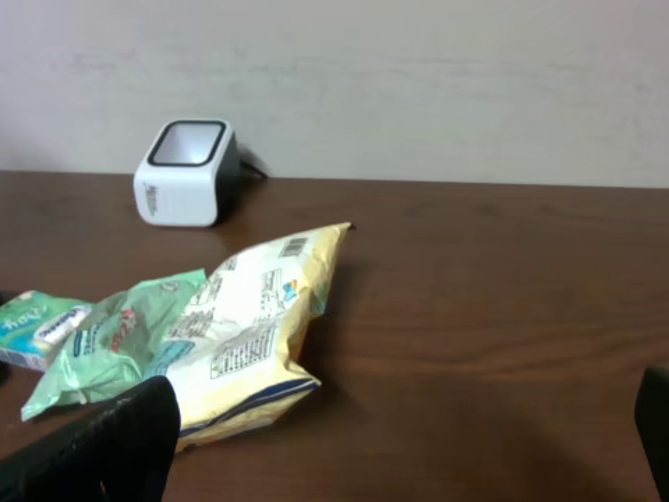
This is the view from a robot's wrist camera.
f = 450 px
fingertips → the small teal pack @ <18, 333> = 13.2 inches
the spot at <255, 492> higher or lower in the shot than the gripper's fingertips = lower
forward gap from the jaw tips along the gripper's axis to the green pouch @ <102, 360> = 5.9 inches
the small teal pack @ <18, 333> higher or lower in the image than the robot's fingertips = higher
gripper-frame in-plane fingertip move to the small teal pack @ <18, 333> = left: 10.2 inches and down: 4.3 inches
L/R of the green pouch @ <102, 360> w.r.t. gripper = left
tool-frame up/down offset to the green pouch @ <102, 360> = down: 4.2 inches
